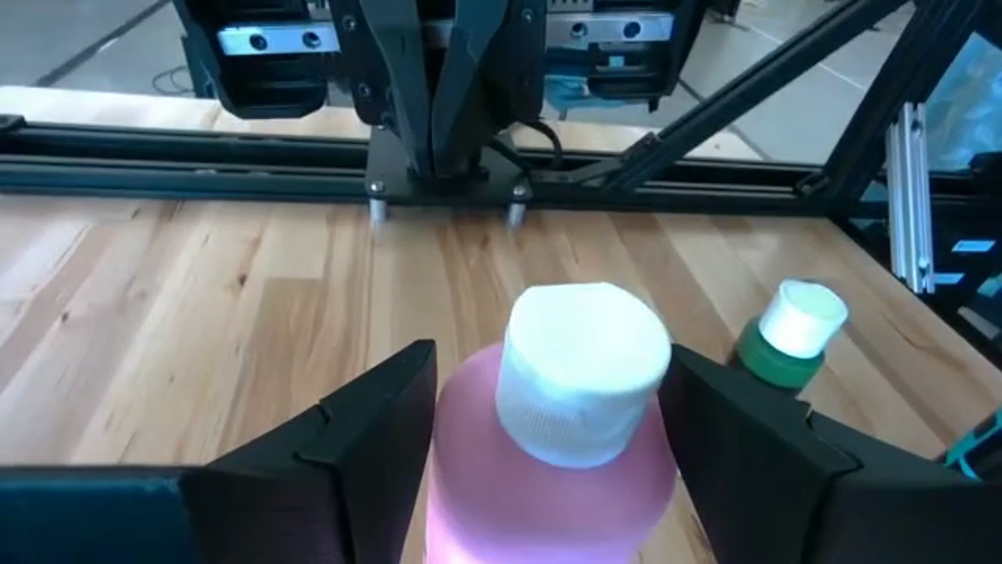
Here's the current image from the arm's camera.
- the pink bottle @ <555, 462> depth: 8.7 centimetres
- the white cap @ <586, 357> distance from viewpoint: 8.0 centimetres
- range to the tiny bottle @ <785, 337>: 20.9 centimetres
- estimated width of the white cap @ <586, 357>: 2.5 centimetres
